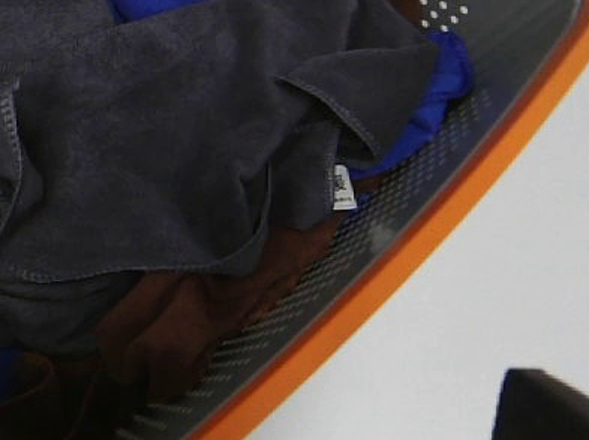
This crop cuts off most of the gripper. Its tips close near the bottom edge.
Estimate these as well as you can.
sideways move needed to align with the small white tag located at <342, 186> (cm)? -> It's 8.2 cm right.
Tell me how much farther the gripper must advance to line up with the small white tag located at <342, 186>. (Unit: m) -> 0.284 m or so.
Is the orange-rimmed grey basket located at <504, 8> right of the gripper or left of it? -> Right, no doubt.
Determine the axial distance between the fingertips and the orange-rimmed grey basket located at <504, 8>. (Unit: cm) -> Estimated 31.0 cm.
